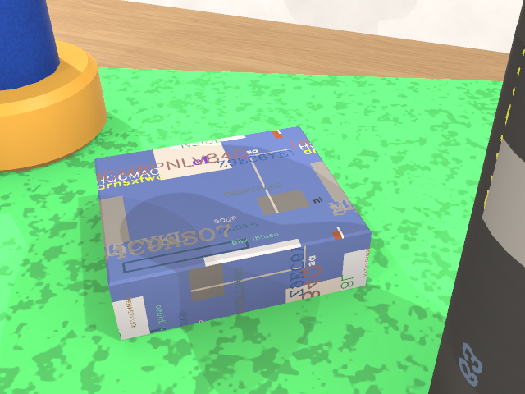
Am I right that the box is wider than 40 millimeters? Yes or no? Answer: Yes
